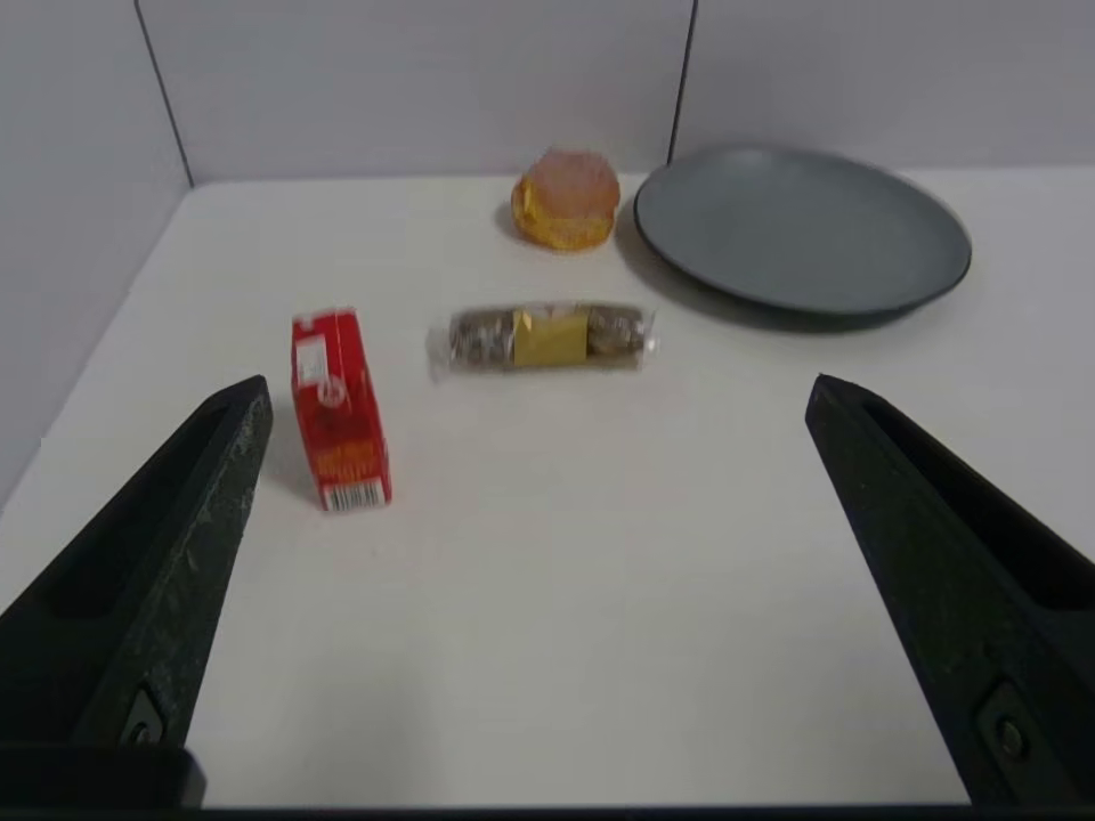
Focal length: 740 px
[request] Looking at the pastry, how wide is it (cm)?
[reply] ~7.5cm
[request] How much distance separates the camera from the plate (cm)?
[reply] ~53.3cm
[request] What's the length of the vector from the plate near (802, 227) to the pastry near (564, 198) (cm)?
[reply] ~18.1cm
